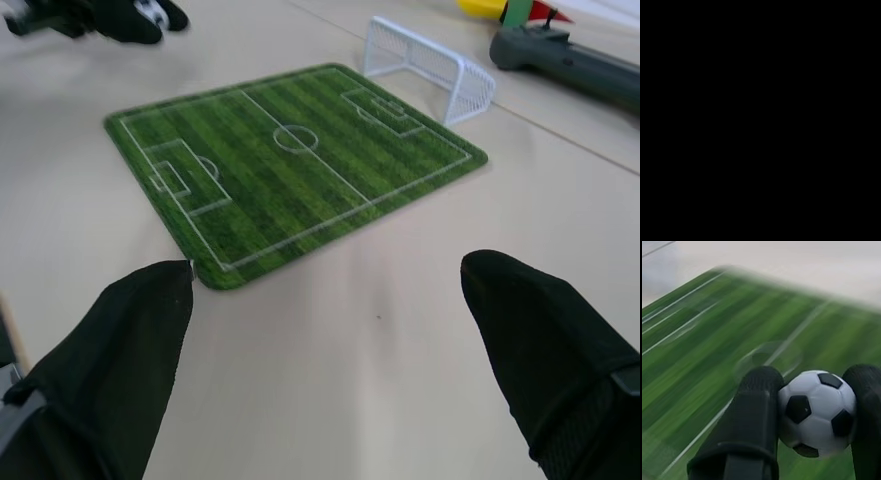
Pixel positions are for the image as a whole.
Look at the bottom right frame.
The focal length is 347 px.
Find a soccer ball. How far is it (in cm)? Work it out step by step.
Position in the image: (815, 413)
Edges: (817, 370), (817, 456)
Span in the image = 456 - 370 = 86 px
Actual span ≈ 2.1 cm
Distance = focal length × actual span / span in the image = 347 × 2.1 / 86 = 8.5 cm
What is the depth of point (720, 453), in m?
0.063
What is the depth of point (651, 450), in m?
0.164
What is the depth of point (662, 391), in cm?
19.9
